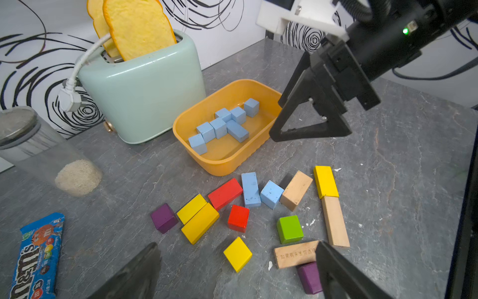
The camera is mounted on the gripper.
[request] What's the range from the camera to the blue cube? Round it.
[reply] 11 inches
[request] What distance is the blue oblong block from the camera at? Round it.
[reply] 12 inches
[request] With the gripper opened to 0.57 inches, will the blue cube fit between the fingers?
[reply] no
